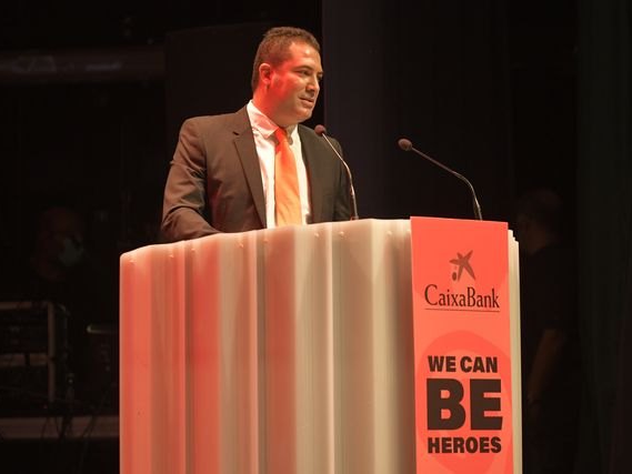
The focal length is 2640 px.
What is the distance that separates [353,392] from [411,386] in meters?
0.12

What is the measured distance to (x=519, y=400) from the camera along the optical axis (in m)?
5.57

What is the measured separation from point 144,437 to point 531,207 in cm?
468

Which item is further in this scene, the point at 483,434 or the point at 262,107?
the point at 262,107

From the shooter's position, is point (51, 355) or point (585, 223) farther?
point (51, 355)

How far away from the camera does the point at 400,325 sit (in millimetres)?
5234

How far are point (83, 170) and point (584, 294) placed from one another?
30.3ft

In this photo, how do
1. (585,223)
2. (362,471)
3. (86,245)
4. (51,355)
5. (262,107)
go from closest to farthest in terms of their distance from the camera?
(362,471)
(262,107)
(585,223)
(51,355)
(86,245)

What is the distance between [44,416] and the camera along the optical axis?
13033 mm

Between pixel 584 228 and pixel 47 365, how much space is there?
3.94 metres

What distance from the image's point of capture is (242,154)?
22.3 ft

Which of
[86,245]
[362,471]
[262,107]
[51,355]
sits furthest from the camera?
[86,245]

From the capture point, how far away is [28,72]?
16.7 metres

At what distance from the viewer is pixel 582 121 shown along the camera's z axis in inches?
395

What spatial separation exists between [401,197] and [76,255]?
400cm

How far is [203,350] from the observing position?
18.2ft

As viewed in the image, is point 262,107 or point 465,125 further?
point 465,125

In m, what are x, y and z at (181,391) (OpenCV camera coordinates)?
(-0.29, 0.33, 5.67)

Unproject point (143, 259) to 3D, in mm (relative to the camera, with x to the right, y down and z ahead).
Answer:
(-387, 50, 5943)

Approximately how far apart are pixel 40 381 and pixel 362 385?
803 centimetres

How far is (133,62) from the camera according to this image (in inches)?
659

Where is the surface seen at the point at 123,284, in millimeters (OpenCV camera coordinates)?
(-444, 110, 6102)

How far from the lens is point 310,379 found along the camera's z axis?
522 centimetres
